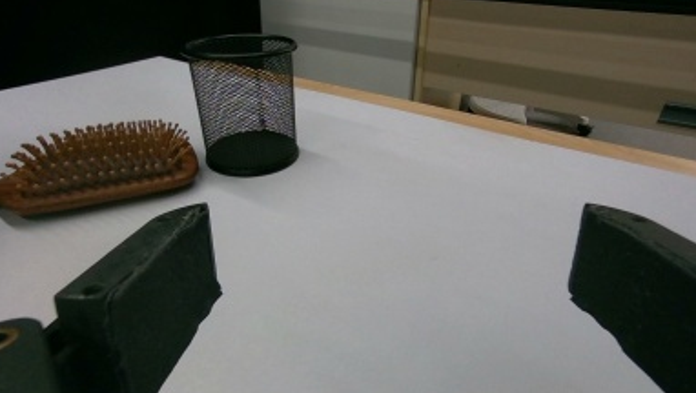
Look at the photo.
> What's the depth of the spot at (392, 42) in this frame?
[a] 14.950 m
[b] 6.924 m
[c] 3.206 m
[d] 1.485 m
d
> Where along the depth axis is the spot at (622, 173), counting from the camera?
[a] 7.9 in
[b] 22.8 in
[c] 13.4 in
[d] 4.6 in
c
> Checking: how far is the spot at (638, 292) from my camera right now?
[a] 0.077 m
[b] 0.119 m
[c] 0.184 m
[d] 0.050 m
a
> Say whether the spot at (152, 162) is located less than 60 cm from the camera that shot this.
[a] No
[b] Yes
b
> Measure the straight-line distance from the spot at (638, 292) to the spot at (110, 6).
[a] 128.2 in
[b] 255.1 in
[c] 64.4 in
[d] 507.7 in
c
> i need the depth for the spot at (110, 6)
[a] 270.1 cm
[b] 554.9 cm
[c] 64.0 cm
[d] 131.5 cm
d
